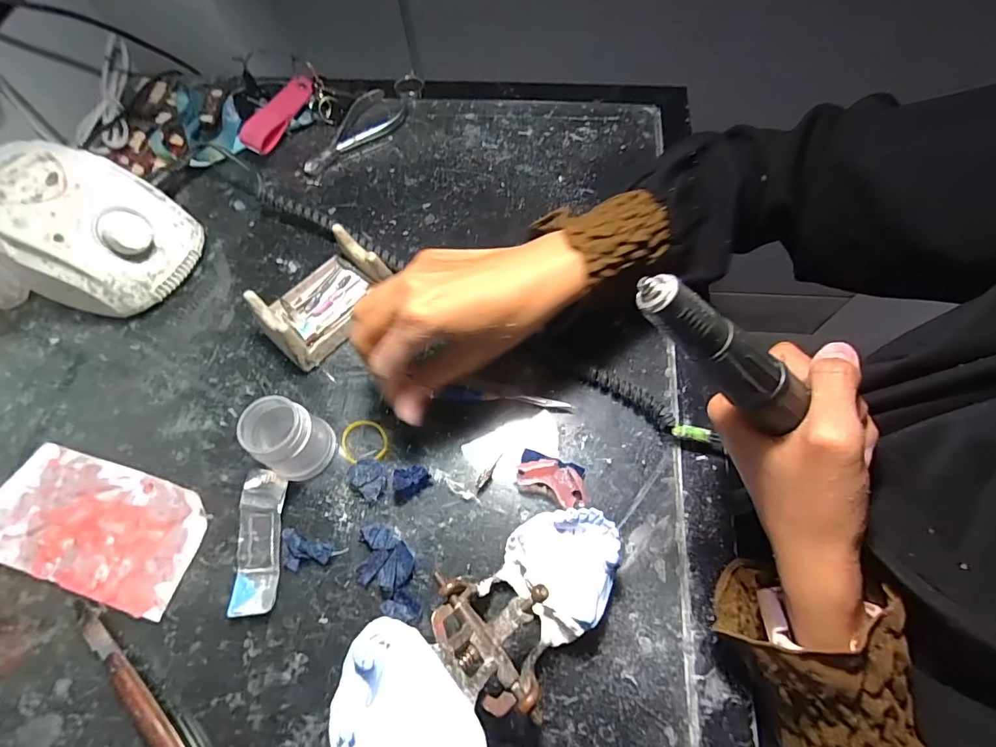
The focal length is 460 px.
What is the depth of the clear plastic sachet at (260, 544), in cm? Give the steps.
Opposite edges: (267, 469), (250, 616)
Real size ~ 9.3 cm
Size in pixels = sqrt((267 - 250)**2 + (616 - 469)**2) = 148 px
Distance from the camera = focal length * real size / size in pixels = 460 * 9.3 / 148 = 28.9 cm
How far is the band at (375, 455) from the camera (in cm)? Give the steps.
Opposite edges: (339, 441), (389, 441)
Real size ~ 3.4 cm
Size in pixels = 389 - 339 = 50 px
Distance from the camera = focal length * real size / size in pixels = 460 * 3.4 / 50 = 31.3 cm
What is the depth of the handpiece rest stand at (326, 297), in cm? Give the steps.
Opposite edges: (273, 344), (372, 250)
Real size ~ 10.3 cm
Size in pixels = sqrt((372 - 273)**2 + (344 - 250)**2) = 137 px
Distance from the camera = focal length * real size / size in pixels = 460 * 10.3 / 137 = 34.6 cm
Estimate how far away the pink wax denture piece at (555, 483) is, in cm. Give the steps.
Opposite edges: (517, 467), (586, 500)
Real size ~ 4.8 cm
Size in pixels = sqrt((586 - 517)**2 + (500 - 467)**2) = 76 px
Distance from the camera = focal length * real size / size in pixels = 460 * 4.8 / 76 = 29.1 cm
